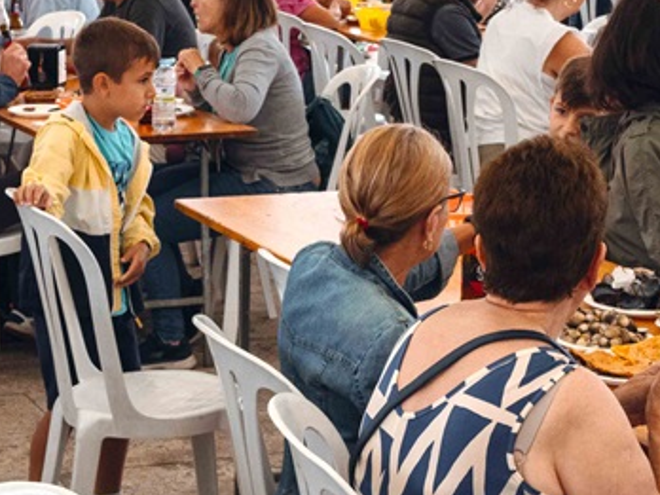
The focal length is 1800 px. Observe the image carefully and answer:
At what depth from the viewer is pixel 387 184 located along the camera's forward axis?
2887mm

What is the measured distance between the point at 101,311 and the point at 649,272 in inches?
44.1

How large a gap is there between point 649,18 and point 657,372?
161 cm

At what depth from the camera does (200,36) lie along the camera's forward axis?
7012 mm

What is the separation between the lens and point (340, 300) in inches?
113

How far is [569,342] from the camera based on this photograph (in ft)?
10.6

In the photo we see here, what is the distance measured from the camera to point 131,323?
4.12m

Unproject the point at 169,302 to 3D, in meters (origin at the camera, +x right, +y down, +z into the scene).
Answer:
(-0.47, 0.16, 5.29)

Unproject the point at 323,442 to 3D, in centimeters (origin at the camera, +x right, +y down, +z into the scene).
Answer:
(-1, 28, 259)

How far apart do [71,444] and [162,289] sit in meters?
0.87

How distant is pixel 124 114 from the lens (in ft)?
14.3

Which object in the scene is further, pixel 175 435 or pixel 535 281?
pixel 175 435

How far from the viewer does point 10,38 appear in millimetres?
6931

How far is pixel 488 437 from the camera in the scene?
2.32 metres

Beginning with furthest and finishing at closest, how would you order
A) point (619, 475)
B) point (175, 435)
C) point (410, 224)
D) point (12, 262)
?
point (12, 262), point (175, 435), point (410, 224), point (619, 475)

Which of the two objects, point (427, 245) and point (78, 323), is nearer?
point (427, 245)

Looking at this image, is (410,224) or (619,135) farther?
(619,135)

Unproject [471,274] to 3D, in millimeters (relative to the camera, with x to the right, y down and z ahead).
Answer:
(274, 51, 3519)

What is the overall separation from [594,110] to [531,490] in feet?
6.63

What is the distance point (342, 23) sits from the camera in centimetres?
788

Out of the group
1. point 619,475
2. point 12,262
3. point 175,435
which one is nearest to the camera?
point 619,475

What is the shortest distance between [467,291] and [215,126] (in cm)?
210

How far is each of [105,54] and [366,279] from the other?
151 centimetres
